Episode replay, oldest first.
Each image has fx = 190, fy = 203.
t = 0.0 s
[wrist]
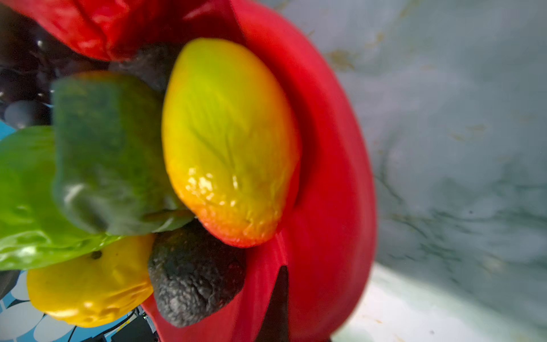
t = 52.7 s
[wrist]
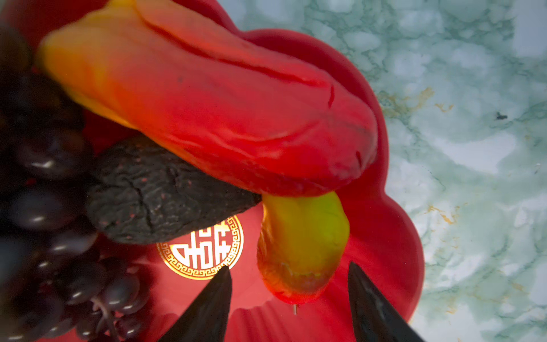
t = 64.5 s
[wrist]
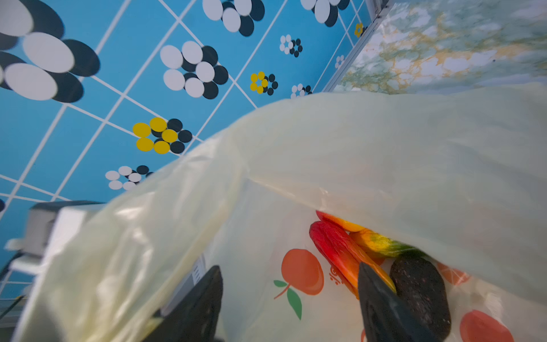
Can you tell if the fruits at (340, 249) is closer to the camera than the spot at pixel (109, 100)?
Yes
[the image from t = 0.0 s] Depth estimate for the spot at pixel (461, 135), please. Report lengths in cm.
6.7
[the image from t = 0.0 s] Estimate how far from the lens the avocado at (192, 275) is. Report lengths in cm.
9.7
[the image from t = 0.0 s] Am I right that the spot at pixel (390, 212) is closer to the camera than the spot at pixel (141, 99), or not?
No
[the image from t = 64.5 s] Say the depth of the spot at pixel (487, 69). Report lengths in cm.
28.9
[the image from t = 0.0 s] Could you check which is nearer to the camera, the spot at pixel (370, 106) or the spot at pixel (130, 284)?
spot at pixel (370, 106)
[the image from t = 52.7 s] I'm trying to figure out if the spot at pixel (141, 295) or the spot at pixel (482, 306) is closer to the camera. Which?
spot at pixel (141, 295)
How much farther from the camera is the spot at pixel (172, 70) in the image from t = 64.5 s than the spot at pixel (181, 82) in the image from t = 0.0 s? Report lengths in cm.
29.3
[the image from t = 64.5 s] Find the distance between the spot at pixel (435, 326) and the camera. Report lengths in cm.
19.5
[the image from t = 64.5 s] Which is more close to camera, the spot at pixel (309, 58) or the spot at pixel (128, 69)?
spot at pixel (128, 69)
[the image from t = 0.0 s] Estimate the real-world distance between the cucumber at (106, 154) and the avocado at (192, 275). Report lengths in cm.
6.8
